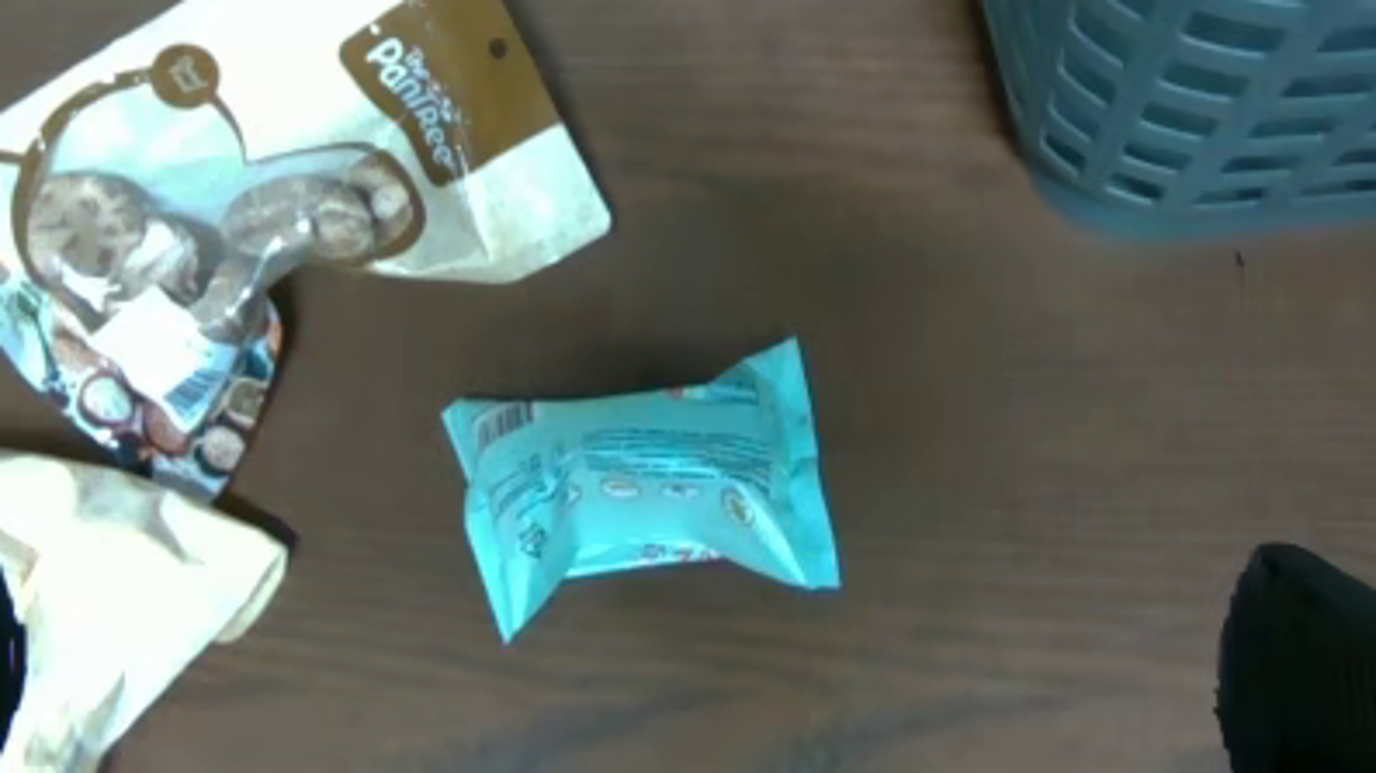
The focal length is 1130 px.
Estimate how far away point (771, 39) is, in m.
0.468
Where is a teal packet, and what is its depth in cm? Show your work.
Location: (653, 480)
Endpoints: (470, 526), (815, 464)
Size in pixels = √((815 − 470)² + (526 − 464)²) = 351 px
Physical size ≈ 11.0 cm
Depth = focal length × physical size ÷ size in pixels = 1130 × 11.0 ÷ 351 = 35.4 cm
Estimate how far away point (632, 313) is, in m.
0.418
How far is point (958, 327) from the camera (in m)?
0.396
